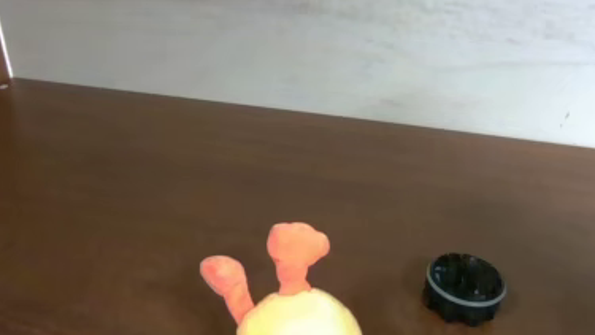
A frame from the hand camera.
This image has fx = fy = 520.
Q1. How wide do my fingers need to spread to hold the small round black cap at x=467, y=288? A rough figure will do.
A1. 5 centimeters.

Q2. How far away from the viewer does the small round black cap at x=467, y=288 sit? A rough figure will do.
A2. 35 centimeters.

